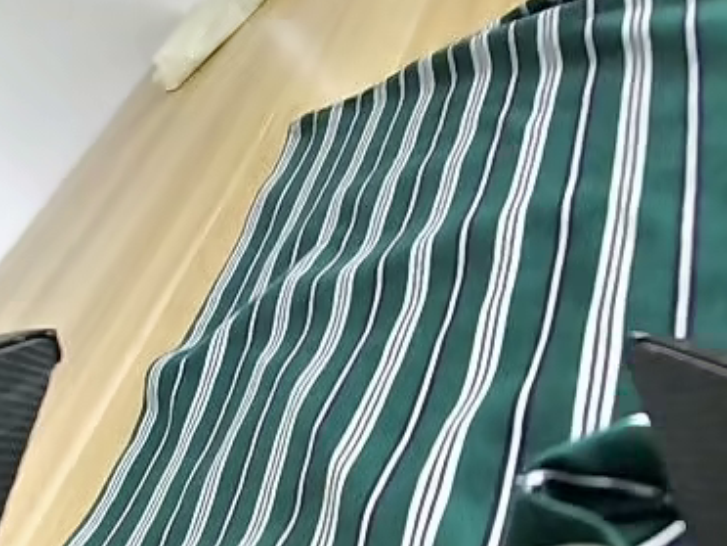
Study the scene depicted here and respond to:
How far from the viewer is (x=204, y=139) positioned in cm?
48.0

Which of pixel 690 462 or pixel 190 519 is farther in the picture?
pixel 190 519

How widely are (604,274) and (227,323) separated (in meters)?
0.177

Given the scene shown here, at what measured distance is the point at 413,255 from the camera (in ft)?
0.758

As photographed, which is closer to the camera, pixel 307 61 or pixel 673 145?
pixel 673 145

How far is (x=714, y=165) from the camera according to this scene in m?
0.175

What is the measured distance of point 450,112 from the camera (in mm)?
283

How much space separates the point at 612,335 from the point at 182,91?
0.570 m

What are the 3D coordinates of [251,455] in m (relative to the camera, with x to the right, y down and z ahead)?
(-0.042, 0.068, 0.219)

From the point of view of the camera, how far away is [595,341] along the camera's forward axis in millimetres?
163

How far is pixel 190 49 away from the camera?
664mm

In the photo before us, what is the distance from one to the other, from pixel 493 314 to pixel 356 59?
0.256m

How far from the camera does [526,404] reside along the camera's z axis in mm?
162

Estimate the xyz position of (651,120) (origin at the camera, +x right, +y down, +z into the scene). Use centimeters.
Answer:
(9.4, -5.0, 20.0)

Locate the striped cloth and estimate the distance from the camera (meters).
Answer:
(559,319), 0.173 meters

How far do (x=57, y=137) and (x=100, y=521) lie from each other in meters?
0.639

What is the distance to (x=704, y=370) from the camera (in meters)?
0.075

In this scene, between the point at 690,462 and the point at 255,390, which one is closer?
the point at 690,462
